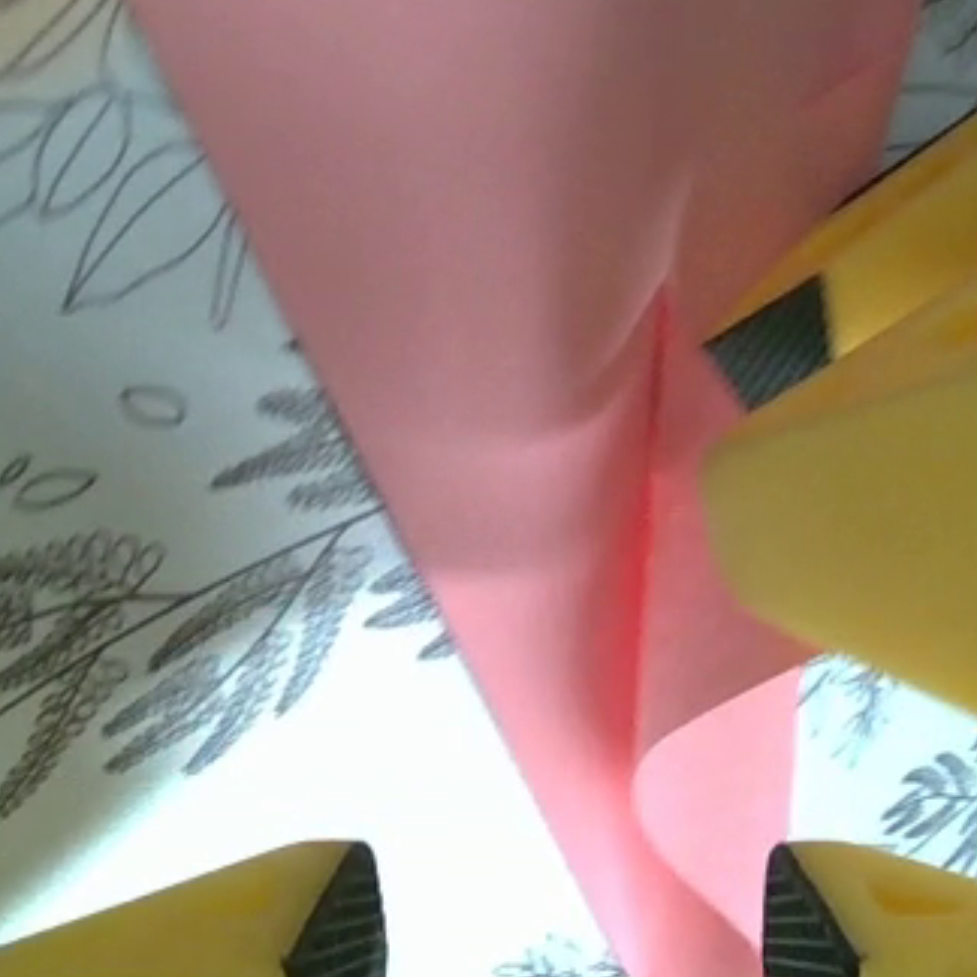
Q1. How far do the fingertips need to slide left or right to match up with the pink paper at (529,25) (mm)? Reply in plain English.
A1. 5 mm to the left or so.

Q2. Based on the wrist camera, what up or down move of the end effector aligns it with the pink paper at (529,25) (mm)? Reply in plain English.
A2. Jog 60 mm up.

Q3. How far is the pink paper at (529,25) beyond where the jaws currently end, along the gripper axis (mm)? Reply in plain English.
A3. 54 mm from the fingertips.

